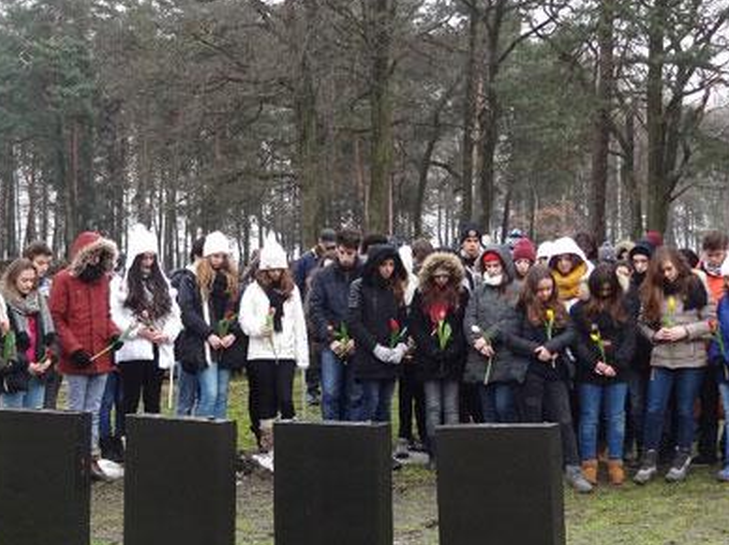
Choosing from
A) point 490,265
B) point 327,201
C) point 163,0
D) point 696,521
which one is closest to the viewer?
point 696,521

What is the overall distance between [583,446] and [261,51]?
62.2 ft

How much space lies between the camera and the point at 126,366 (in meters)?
10.5

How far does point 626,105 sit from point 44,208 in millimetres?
40855

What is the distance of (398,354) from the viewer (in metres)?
10.2

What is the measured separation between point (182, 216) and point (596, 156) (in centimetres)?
1184

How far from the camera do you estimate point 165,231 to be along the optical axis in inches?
2317

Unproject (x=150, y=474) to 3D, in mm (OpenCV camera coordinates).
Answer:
(-1055, 1000, 5907)

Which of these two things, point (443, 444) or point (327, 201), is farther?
point (327, 201)

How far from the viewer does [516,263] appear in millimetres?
10504

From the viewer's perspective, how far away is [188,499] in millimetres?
5812

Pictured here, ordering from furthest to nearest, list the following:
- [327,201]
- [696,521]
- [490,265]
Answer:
1. [327,201]
2. [490,265]
3. [696,521]

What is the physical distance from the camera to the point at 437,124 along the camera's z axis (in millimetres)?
40081

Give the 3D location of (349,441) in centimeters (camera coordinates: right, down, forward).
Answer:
(-7, 78, 549)

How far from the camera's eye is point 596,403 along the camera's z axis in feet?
32.4

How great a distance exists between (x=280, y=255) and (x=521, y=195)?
4737 cm

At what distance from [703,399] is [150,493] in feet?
20.1

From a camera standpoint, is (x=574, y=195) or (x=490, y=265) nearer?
(x=490, y=265)

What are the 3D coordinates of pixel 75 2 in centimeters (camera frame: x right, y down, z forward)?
(-1271, -1188, 5307)

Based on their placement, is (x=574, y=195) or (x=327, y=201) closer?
(x=327, y=201)

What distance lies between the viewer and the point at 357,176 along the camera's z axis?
43106mm

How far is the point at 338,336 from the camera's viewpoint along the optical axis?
421 inches

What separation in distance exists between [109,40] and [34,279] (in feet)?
70.9
